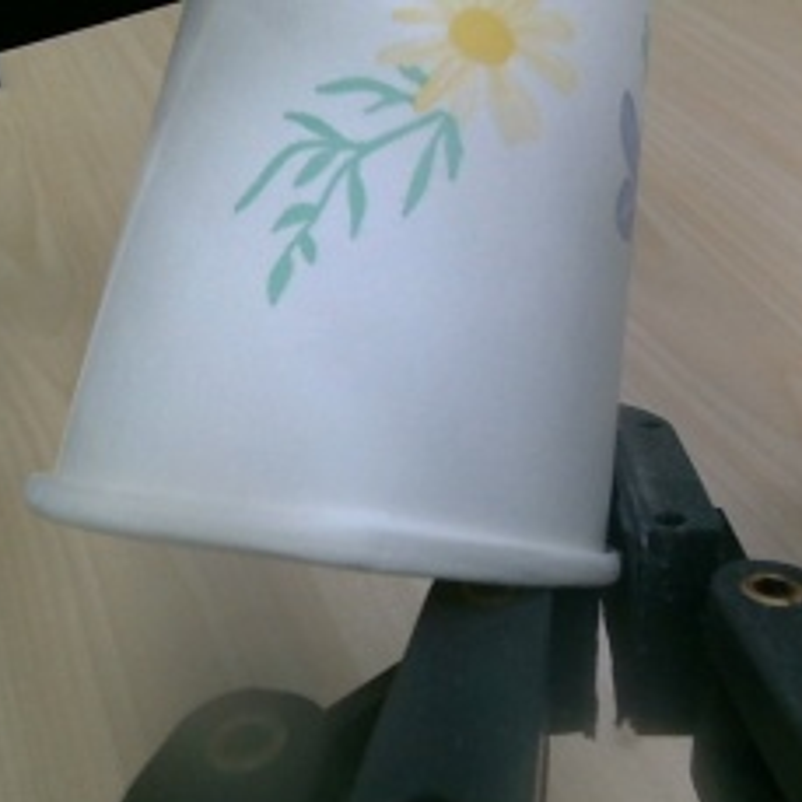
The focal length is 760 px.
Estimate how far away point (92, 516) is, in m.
0.065
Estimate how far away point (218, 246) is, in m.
0.067
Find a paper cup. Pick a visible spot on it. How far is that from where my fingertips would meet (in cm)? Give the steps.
Where the fingertips would meet: at (577, 464), depth ~ 11.2 cm
Paper cup: at (344, 411), depth ~ 6.5 cm
Forward = object depth - fingertip depth = 6.5 - 11.2 = -4.7 cm
Right of the fingertips ~ -2.3 cm
Down from the fingertips ~ -0.7 cm
Distance = sqrt(forward**2 + right**2 + down**2) = sqrt((-4.7)**2 + (-2.3)**2 + (-0.7)**2) = 5.3 cm
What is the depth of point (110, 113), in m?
0.323
